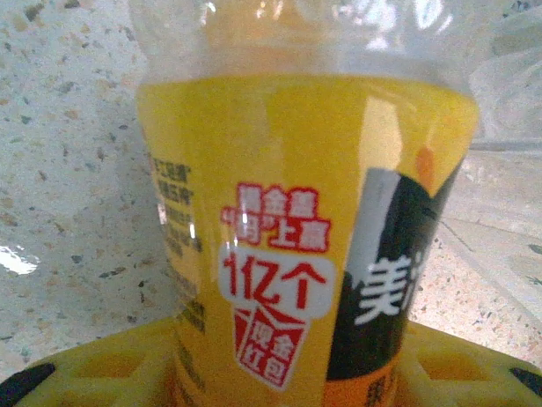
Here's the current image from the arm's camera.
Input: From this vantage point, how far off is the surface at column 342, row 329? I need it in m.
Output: 0.048 m
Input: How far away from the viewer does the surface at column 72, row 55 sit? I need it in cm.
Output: 8.5 cm
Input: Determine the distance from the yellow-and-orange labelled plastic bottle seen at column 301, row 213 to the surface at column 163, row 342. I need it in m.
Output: 0.048 m
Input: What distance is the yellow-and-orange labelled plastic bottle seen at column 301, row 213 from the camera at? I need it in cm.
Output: 4.4 cm
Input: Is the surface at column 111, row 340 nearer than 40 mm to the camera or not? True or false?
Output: false
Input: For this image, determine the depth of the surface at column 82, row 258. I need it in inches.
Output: 3.8 in
